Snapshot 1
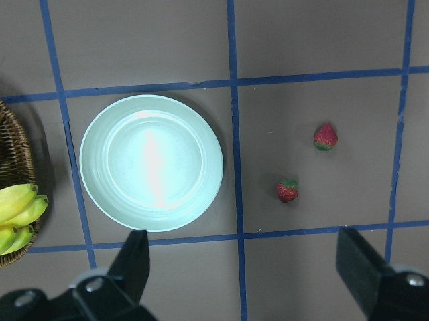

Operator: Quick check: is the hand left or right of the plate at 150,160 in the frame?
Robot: Right
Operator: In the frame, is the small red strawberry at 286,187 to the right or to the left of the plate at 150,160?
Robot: Right
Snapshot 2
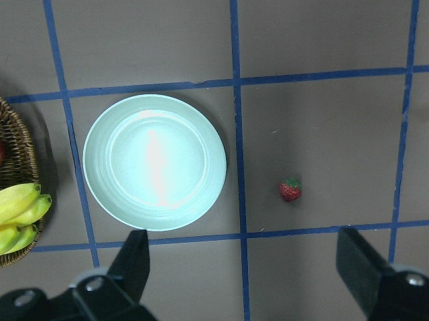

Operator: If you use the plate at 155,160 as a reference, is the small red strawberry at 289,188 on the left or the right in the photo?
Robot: Right
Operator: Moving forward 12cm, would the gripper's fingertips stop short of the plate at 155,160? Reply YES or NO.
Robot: YES
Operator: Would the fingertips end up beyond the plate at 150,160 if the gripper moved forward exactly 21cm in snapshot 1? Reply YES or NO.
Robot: NO
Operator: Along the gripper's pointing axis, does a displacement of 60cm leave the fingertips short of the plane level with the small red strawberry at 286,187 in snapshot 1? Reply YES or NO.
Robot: NO
